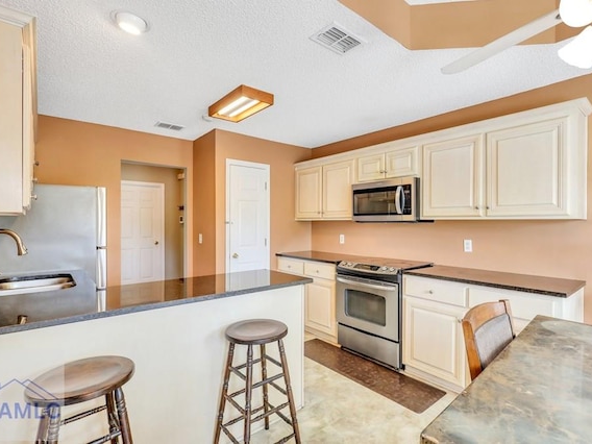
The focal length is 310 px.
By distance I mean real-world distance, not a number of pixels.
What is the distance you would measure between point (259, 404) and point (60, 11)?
2468mm

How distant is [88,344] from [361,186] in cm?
274

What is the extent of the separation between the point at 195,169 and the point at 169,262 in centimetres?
212

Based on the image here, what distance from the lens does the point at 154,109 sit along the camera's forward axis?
9.83ft

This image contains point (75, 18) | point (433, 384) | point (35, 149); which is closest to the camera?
point (75, 18)

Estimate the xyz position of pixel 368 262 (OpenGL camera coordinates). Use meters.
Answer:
(0.76, -0.42, -3.26)

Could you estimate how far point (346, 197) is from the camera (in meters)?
3.65

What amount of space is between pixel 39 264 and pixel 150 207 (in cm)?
265

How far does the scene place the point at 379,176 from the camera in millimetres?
3278

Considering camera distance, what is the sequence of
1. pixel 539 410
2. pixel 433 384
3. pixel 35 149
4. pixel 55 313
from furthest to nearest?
pixel 35 149
pixel 433 384
pixel 55 313
pixel 539 410

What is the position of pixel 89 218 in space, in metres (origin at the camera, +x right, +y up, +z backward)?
(-1.88, 0.03, -2.89)

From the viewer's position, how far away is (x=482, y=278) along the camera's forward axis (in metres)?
2.33

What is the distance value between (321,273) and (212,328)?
6.06ft

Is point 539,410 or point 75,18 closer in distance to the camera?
point 539,410

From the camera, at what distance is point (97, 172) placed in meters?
3.42

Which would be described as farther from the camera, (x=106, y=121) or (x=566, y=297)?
(x=106, y=121)

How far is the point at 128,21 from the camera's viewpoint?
1.66m

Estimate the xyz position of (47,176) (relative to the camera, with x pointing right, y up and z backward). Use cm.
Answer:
(-247, 45, -316)

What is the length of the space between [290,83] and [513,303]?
7.38 ft

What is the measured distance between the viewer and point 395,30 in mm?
1793

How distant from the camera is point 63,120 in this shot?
3.22 meters

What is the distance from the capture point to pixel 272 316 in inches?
81.3

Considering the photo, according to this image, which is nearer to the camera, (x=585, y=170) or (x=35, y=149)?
(x=585, y=170)
